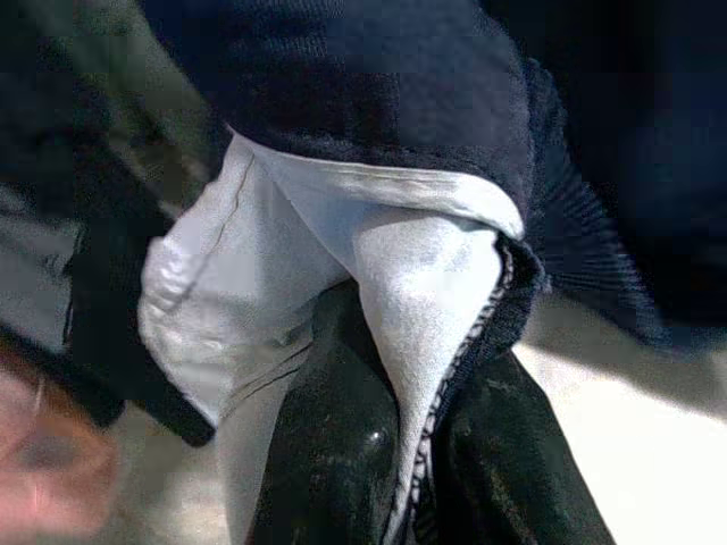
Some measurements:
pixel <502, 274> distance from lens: 6 cm.
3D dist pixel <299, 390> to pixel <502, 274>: 3 cm.
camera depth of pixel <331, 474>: 5 cm.
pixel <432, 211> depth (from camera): 6 cm.
